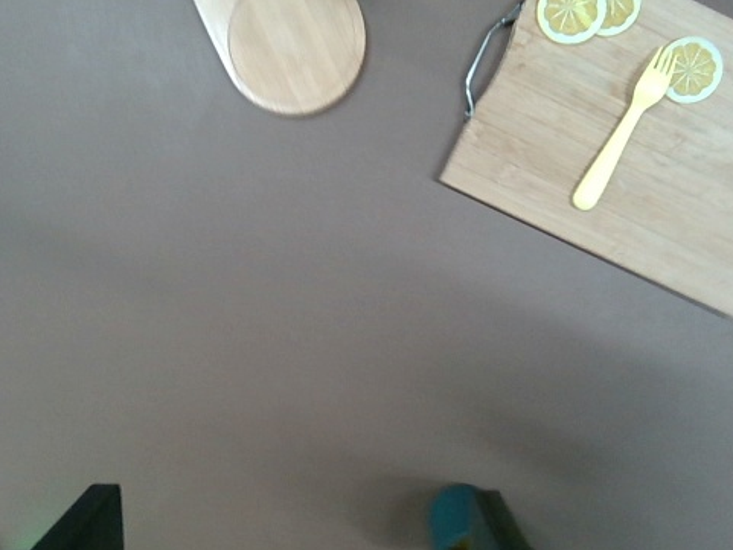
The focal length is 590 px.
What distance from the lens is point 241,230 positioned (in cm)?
58.9

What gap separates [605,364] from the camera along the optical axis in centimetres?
61.5

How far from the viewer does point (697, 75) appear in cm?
56.3

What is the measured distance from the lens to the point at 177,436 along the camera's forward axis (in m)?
0.614

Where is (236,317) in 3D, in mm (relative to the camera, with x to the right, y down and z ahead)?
(-133, 44, 600)

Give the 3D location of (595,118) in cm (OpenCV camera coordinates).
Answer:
(21.3, -14.6, 56.8)

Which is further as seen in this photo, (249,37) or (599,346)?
(599,346)

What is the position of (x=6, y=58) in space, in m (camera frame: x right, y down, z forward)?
(-0.351, -0.211, 0.561)

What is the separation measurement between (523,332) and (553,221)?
115 mm

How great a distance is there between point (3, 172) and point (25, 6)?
16.0cm

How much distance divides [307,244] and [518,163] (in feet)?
0.715

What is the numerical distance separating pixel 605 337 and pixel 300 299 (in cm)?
31.2

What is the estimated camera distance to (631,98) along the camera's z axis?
22.26 inches

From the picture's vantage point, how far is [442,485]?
0.628m

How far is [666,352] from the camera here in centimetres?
61.4

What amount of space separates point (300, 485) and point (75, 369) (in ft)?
0.884

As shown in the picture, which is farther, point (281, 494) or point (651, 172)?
point (281, 494)

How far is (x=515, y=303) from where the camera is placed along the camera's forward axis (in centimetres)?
60.4

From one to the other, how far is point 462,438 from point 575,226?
0.243m

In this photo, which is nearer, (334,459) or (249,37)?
(249,37)

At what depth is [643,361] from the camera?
615 mm
